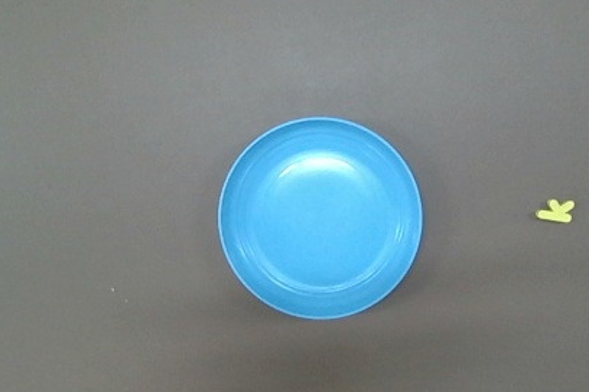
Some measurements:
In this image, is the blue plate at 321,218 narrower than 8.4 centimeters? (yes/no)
no
